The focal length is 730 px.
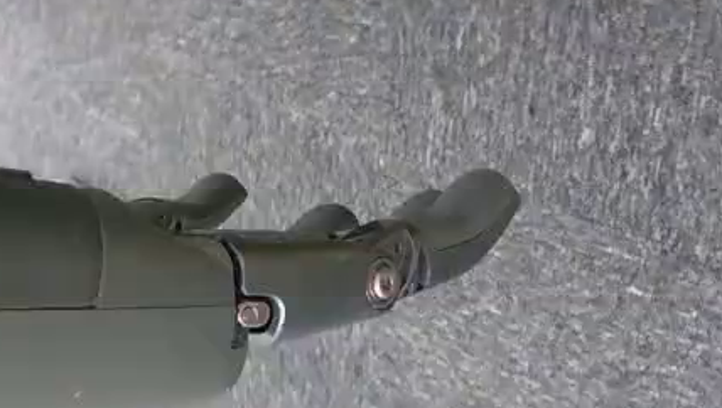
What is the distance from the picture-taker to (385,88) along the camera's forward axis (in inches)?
32.61

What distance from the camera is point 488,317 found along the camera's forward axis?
0.813 metres

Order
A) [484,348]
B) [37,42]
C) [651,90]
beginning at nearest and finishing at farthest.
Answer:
[651,90] < [484,348] < [37,42]

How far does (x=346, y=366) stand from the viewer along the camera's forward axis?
0.996 meters

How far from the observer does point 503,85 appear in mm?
724

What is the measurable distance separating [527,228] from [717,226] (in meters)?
0.179

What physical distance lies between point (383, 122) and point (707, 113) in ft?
1.145

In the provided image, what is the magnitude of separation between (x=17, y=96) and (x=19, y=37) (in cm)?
13.6

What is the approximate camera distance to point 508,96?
72.4 cm

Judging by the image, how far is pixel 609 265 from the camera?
69.9cm

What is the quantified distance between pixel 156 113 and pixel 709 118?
0.841 m

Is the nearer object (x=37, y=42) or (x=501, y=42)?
(x=501, y=42)

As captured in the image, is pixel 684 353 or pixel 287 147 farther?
pixel 287 147

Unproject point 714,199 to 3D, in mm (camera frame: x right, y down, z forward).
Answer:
(290, -5, 620)

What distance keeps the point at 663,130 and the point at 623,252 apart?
12.1cm

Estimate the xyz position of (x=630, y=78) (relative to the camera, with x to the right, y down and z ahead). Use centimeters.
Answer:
(23.1, -11.0, 63.7)

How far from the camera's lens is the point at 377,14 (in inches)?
31.84

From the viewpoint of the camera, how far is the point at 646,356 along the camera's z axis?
2.293ft

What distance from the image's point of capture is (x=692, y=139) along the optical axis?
0.618 metres

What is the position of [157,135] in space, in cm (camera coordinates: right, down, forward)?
(-33.7, -11.4, 118.6)

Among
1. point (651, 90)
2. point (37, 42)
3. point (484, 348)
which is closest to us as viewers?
point (651, 90)

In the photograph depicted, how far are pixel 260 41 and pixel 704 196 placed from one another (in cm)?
57.2
